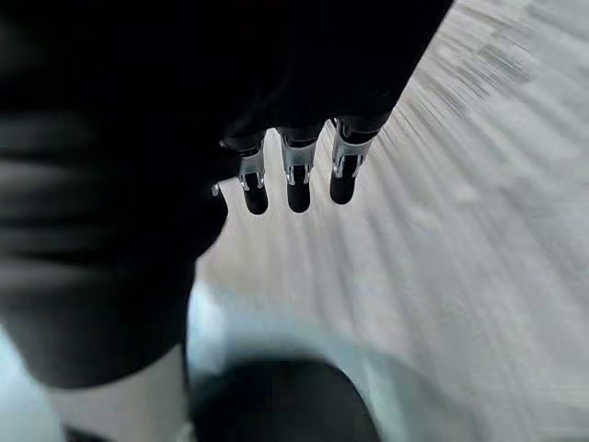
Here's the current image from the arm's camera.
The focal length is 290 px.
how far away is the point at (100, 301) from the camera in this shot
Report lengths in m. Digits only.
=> 0.062
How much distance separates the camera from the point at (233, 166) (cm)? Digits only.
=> 6.2
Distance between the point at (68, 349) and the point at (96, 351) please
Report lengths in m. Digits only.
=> 0.005
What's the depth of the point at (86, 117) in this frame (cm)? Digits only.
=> 4.2
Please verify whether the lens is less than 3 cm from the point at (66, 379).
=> No.
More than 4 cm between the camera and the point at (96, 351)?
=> Yes.
